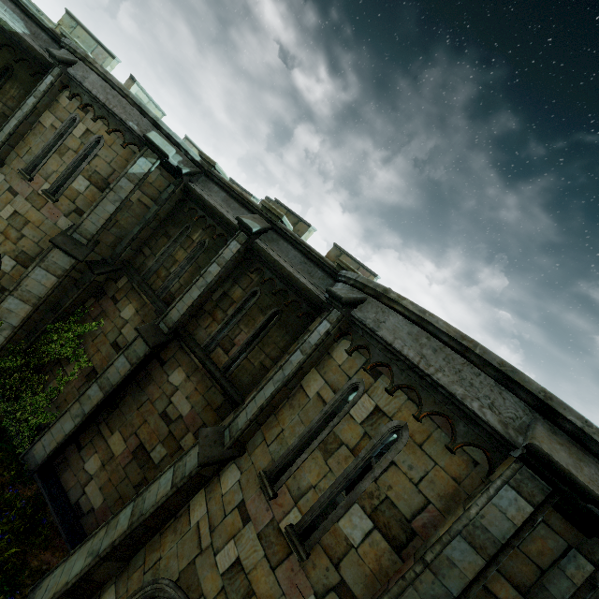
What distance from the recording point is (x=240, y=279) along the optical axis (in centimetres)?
938

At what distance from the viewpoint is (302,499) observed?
16.5 feet

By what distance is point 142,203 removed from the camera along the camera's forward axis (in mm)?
10391

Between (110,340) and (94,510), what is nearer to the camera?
(94,510)

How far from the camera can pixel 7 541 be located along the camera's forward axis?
7168mm

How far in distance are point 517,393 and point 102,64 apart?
19.8 m

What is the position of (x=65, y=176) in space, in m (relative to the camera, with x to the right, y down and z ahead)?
(-7.57, -3.99, 9.71)

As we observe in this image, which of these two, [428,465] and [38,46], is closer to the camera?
[428,465]

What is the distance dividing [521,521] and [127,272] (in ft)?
38.6

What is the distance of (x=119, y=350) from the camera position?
980 centimetres

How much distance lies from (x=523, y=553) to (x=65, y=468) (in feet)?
37.1

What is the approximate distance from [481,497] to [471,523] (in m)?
0.35

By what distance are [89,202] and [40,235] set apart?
1.87m

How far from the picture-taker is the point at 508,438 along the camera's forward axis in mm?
3969

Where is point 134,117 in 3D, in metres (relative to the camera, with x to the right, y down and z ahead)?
(-5.23, -5.76, 9.48)

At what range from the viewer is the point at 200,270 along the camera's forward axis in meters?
9.88

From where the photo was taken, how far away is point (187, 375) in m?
9.02

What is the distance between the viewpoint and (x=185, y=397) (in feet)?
29.0

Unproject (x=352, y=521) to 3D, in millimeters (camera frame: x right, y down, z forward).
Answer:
(811, 3409, 4594)

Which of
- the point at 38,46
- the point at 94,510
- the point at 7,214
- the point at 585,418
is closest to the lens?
the point at 585,418

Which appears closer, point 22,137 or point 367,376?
point 367,376

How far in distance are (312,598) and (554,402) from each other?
4.45m

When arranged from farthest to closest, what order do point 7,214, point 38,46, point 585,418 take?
1. point 38,46
2. point 7,214
3. point 585,418
